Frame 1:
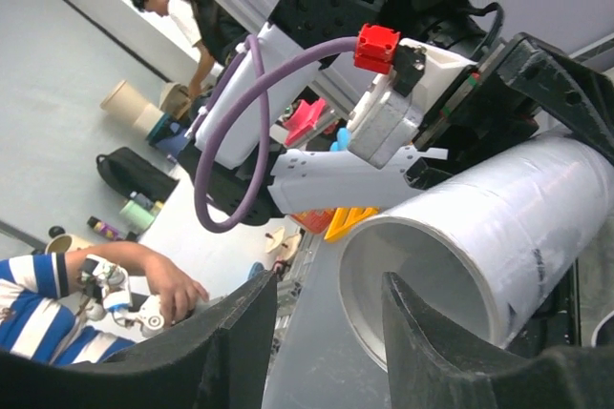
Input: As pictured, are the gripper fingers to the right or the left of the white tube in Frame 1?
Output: left
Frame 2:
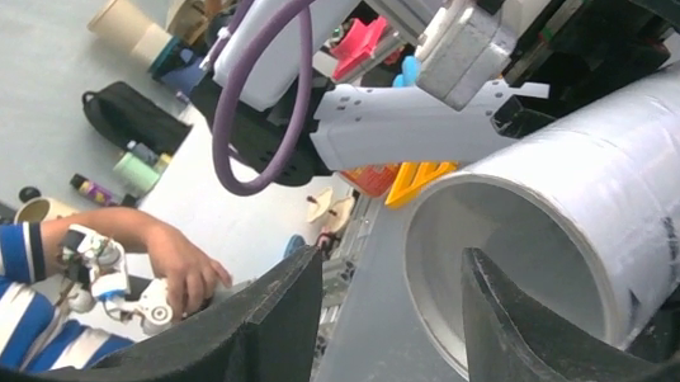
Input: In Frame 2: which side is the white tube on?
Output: right
